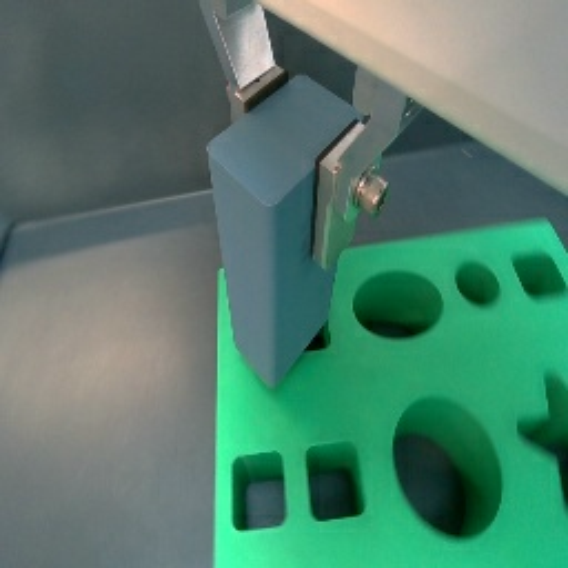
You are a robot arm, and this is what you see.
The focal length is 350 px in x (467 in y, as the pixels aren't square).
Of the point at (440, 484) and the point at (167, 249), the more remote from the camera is the point at (167, 249).
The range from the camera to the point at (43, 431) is 25 cm.
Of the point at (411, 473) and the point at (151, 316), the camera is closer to the point at (411, 473).
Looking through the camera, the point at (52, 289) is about 30 cm away.
